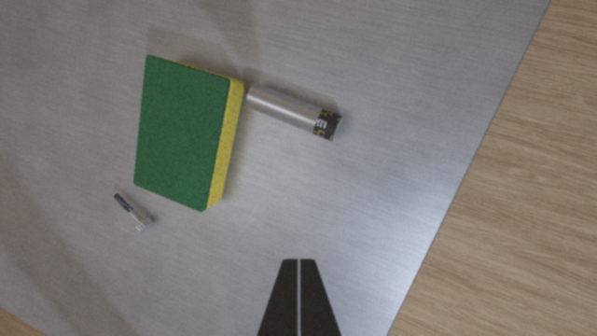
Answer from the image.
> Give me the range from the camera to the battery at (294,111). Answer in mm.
170 mm
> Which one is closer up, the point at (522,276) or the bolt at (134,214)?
the bolt at (134,214)
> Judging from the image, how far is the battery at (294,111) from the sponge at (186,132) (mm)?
79 mm
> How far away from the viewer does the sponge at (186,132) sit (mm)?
184 mm
